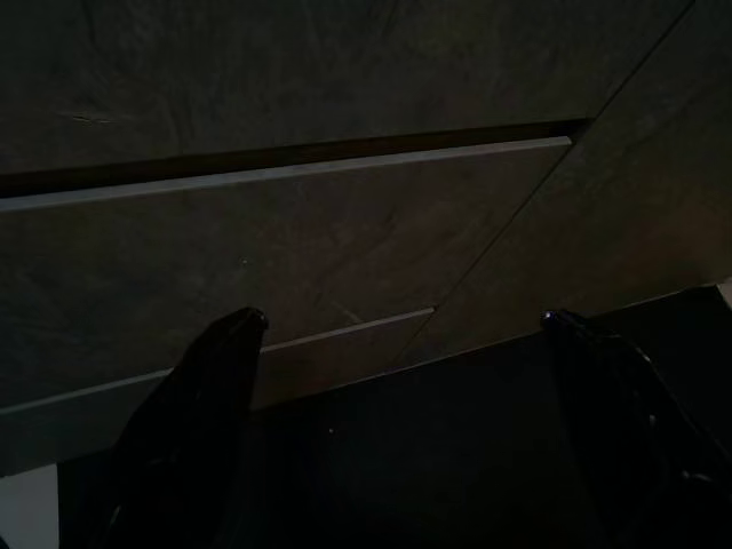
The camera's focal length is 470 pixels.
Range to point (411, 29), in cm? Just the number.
18.4
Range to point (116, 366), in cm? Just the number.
37.8
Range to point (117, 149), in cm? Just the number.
19.0
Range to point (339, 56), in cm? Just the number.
18.3
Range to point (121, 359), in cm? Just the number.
37.0
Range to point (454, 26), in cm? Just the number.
19.0
